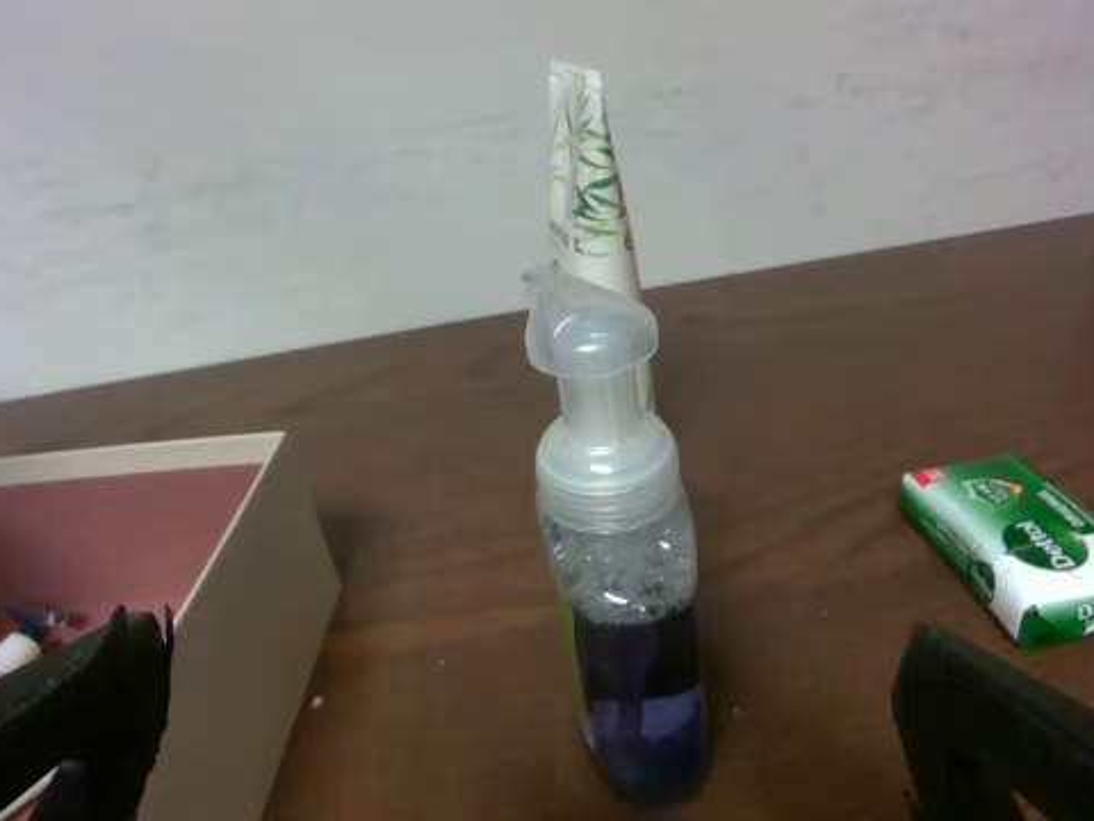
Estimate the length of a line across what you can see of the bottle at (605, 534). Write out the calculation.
Physical size ≈ 4.1 cm
Edge pixels: (547, 546), (690, 519)
Size in the image = sqrt((690 - 547)^2 + (546 - 519)^2) = 146 px
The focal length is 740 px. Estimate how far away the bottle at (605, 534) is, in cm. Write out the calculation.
Depth = focal length * physical size / size in the image = 740 * 4.1 / 146 = 20.8 cm
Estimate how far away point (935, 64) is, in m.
0.543
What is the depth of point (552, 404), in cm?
48.4
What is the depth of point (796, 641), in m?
0.299
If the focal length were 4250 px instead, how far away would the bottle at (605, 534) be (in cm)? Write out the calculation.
Depth = focal length * physical size / size in the image = 4250 * 4.1 / 146 = 119.3 cm
